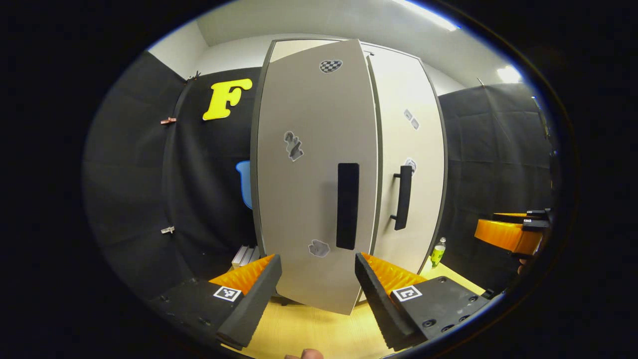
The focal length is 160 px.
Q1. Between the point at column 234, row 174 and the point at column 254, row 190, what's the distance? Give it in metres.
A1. 0.561 m.

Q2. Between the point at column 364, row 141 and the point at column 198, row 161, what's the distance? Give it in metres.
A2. 0.951 m.

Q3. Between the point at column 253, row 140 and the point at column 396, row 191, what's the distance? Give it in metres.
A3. 0.361 m.

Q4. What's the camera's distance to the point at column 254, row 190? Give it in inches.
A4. 15.5 in.

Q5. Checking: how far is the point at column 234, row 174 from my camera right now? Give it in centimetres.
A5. 84.6 cm.

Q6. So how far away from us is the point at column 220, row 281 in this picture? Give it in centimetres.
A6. 8.1 cm.

